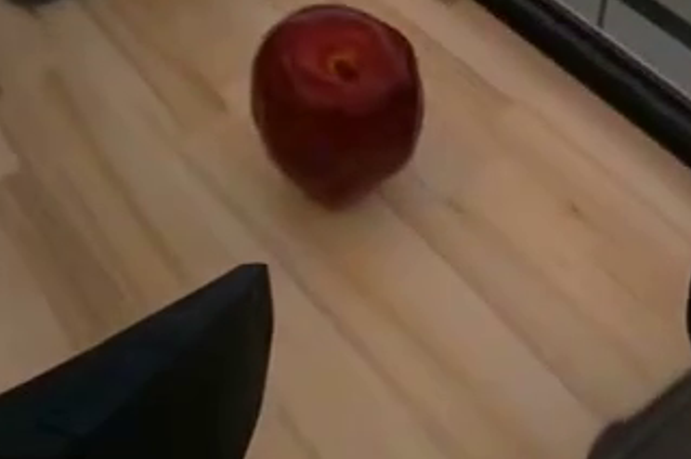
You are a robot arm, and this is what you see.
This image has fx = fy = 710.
<question>Hey, how wide's the dark maroon round toy apple in millimeters? Use a full sentence.</question>
<answer>The true width of the dark maroon round toy apple is 69 mm.</answer>
<question>Camera distance of the dark maroon round toy apple in millimeters? Use a full sentence.</question>
<answer>The dark maroon round toy apple appears at a camera distance of 269 mm.</answer>
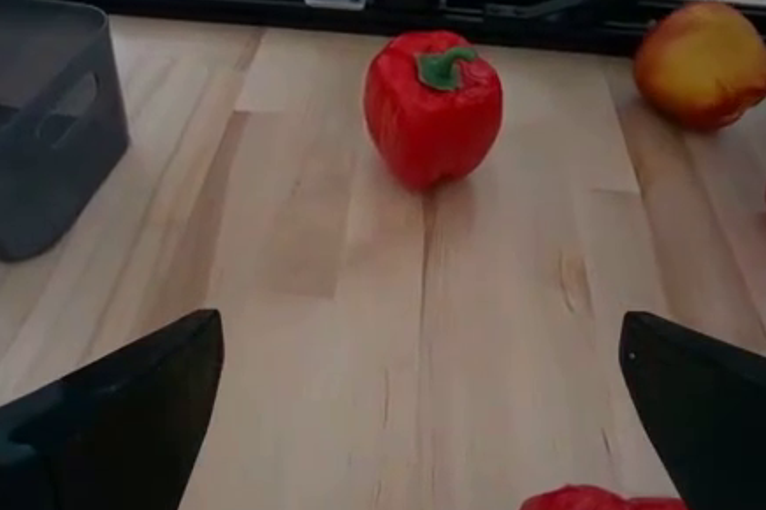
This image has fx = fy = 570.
<question>Hey, how wide's the red bell pepper near (433, 85) in millimeters? Use a full sentence.</question>
<answer>The true width of the red bell pepper near (433, 85) is 78 mm.</answer>
<question>Camera distance of the red bell pepper near (433, 85) in millimeters? Use a full sentence.</question>
<answer>The red bell pepper near (433, 85) appears at a camera distance of 306 mm.</answer>
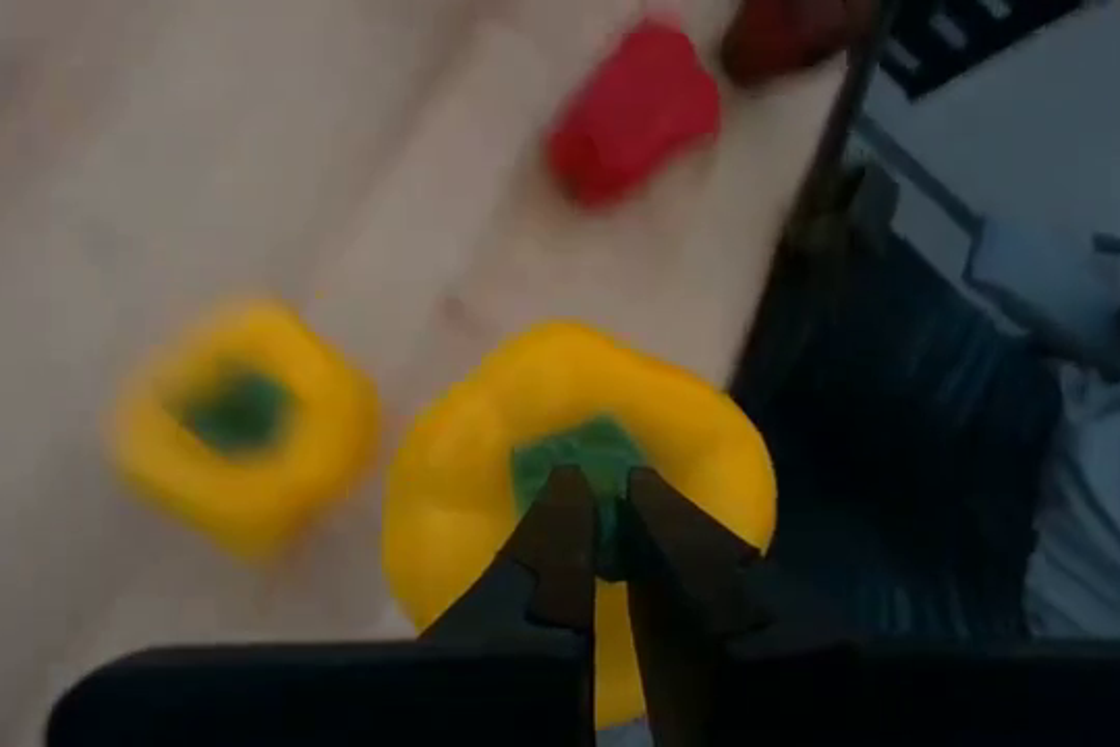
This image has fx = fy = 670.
<question>Hey, how wide's the red pepper near (641, 111) in millimeters? Use a full sentence.</question>
<answer>The true width of the red pepper near (641, 111) is 49 mm.</answer>
<question>Camera distance of the red pepper near (641, 111) in millimeters? Use a full sentence.</question>
<answer>The red pepper near (641, 111) appears at a camera distance of 289 mm.</answer>
